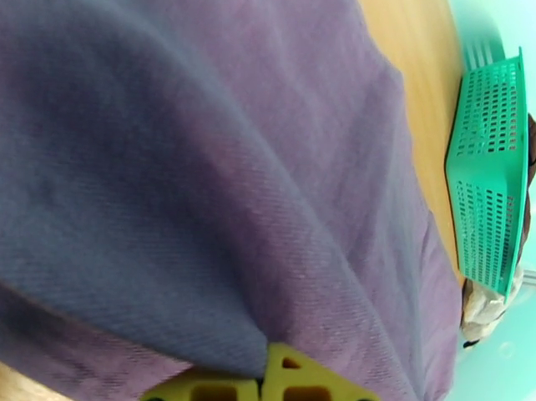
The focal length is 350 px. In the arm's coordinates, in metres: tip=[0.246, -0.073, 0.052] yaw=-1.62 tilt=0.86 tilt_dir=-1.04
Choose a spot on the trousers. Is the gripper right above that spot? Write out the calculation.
Trousers: at (200, 140)
Going straight down, the gripper lands at: (185, 312)
Error right in the picture ≈ -0.002 m
Error up in the picture ≈ 0.062 m
Picture right, in the arm's axes = (cos(yaw), sin(yaw)) = (cos(-1.62), sin(-1.62)) = (-0.049, -0.999)
Picture up, in the arm's axes = (-sin(yaw), cos(yaw)) = (0.999, -0.049)
Move = error right · picture right + error up · picture up = -0.002 · (-0.049, -0.999) + 0.062 · (0.999, -0.049) = (0.062, -0.001) m
Goal = tip + move = (0.246, -0.073) + (0.062, -0.001) = (0.308, -0.074) m
Distance to move = √(0.062² + (-0.001)²) = 0.062 m
Lined up (within 0.02 m)? 0.062 ≥ 0.02, so no
